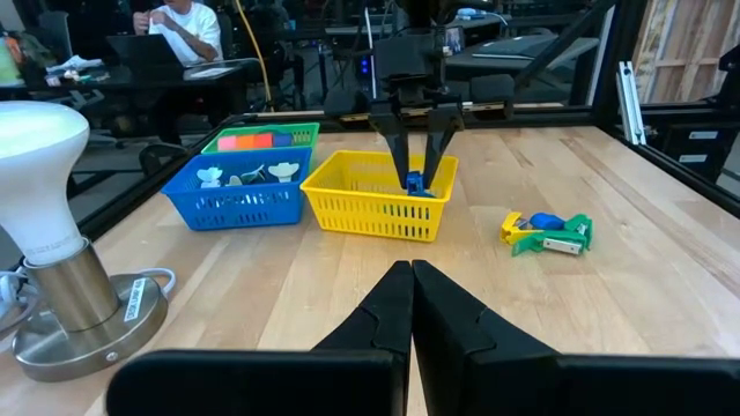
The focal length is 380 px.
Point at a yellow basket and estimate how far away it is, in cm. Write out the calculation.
Position in the image: (361, 202)
Opposite edges: (304, 191), (448, 199)
Span in pixels = √((448 - 304)² + (199 - 191)²) = 144 px
Physical span ≈ 14.3 cm
Depth = focal length · physical span / span in pixels = 380 · 14.3 / 144 = 37.7 cm
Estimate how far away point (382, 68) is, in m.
0.34
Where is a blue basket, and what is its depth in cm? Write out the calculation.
Position in the image: (266, 203)
Opposite edges: (166, 194), (298, 185)
Span in pixels = √((298 - 166)² + (194 - 185)²) = 132 px
Physical span ≈ 14.0 cm
Depth = focal length · physical span / span in pixels = 380 · 14.0 / 132 = 40.3 cm
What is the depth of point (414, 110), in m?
0.38
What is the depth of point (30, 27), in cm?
256.6
